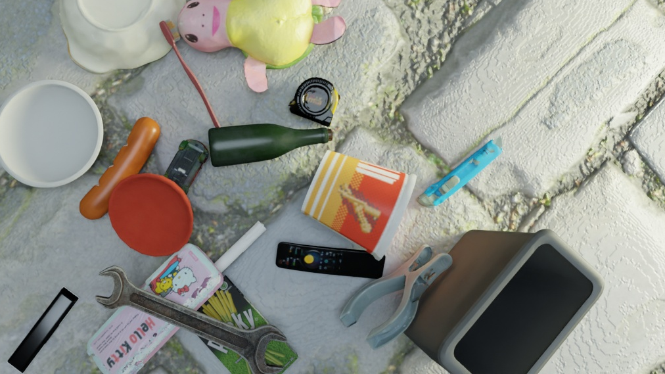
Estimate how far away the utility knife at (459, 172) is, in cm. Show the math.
Edge pixels: (421, 205), (501, 142)
Real size parallel to the image plane ≈ 14.7 cm
Size in pixels = √((501 - 421)² + (205 - 142)²) = 102 px
Focal length ≈ 600 px
Depth = focal length × real size / size in pixels = 600 × 14.7 / 102 = 86.5 cm
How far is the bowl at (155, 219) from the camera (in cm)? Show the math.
Edge pixels: (108, 213), (193, 213)
Real size parallel to the image plane ≈ 11.6 cm
Size in pixels = 193 - 108 = 85 px
Depth = focal length × real size / size in pixels = 600 × 11.6 / 85 = 81.9 cm
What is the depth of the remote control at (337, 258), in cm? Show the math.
Edge pixels: (275, 255), (384, 267)
Real size parallel to the image plane ≈ 15.3 cm
Size in pixels = √((384 - 275)² + (267 - 255)²) = 110 px
Depth = focal length × real size / size in pixels = 600 × 15.3 / 110 = 83.5 cm
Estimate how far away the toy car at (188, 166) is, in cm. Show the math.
Edge pixels: (200, 141), (175, 183)
Real size parallel to the image plane ≈ 6.8 cm
Size in pixels = √((200 - 175)² + (183 - 141)²) = 49 px
Depth = focal length × real size / size in pixels = 600 × 6.8 / 49 = 83.3 cm
